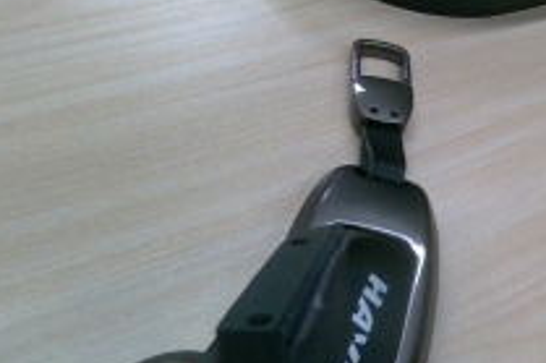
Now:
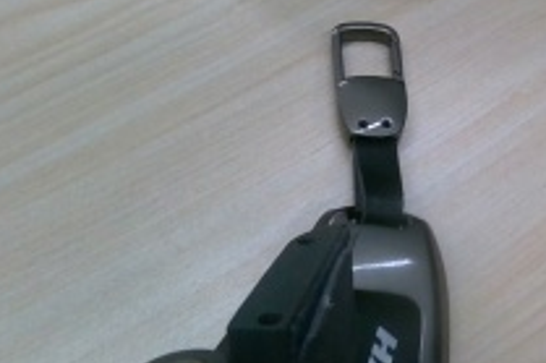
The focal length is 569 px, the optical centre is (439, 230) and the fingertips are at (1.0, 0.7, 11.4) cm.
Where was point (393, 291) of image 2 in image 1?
[391, 236]
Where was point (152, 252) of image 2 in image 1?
[166, 187]
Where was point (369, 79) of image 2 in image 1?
[382, 81]
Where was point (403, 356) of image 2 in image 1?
[393, 302]
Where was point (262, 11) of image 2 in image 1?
[293, 22]
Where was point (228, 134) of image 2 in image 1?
[251, 106]
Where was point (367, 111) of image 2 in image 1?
[378, 102]
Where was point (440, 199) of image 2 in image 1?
[434, 187]
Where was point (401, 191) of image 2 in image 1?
[403, 163]
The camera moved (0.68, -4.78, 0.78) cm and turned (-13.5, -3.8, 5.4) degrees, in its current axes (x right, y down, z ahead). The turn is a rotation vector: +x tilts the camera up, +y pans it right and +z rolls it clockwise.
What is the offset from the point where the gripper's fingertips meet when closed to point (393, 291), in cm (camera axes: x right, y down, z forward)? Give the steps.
Same point in image 1: (391, 236)
Lens distortion: small
Without the rotation = (391, 236) rotated by (13.5, 3.8, -5.4) degrees = (423, 103)
Disparity in y = 103 − 291 = -188 px
Pixels from centre = 103 − 230 = -127 px
Depth = (focal length × move down − pixels from centre × move ahead) / disparity = (569 × (-4.78) − (-127) × 0.78) / (-188) = (-2719.82 − (-99.06)) / (-188) = -2620.76 / (-188) = 13.9 cm
Right of the camera = (x − centre x) × depth / focal length = (393 − 439) × 13.9 / 569 = -1.1 cm
Down from the camera = (y − centre y) × depth / focal length = (291 − 230) × 13.9 / 569 = 1.5 cm
From the fingertips = (right, down, depth) − fingertips = (-1.1, 1.5, 13.9) − (1.0, 0.7, 11.4) = (-2.1, 0.8, 2.5) cm
Is that point where the fingertips would close? no
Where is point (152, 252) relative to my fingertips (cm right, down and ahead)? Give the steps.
Same point in image 1: (166, 187)
Lens distortion: small
Without the rotation = (166, 187) rotated by (13.5, 3.8, -5.4) degrees = (192, 76)
Disparity in y = 76 − 252 = -176 px
Pixels from centre = 76 − 230 = -154 px
Depth = (focal length × move down − pixels from centre × move ahead) / disparity = (569 × (-4.78) − (-154) × 0.78) / (-176) = (-2719.82 − (-120.12)) / (-176) = -2599.7 / (-176) = 14.8 cm
Right of the camera = (x − centre x) × depth / focal length = (152 − 439) × 14.8 / 569 = -7.5 cm
Down from the camera = (y − centre y) × depth / focal length = (252 − 230) × 14.8 / 569 = 0.6 cm
From the fingertips = (right, down, depth) − fingertips = (-7.5, 0.6, 14.8) − (1.0, 0.7, 11.4) = (-8.5, -0.1, 3.4) cm
Is that point where the fingertips would close? no
